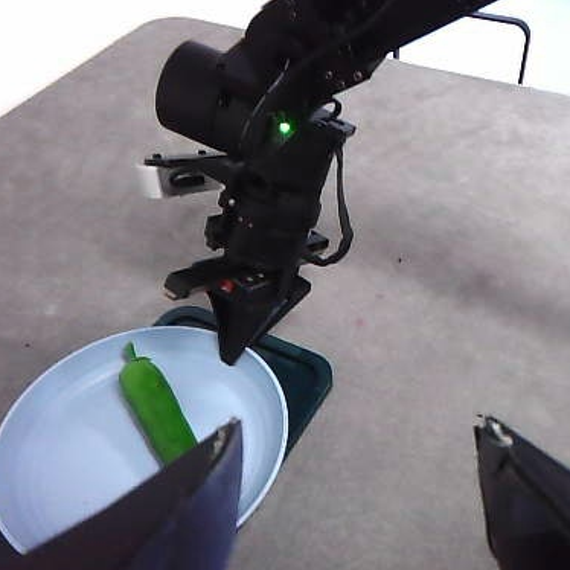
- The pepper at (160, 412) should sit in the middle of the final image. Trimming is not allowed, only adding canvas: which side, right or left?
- Left.
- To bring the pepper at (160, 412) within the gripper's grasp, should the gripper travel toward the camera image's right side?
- No.
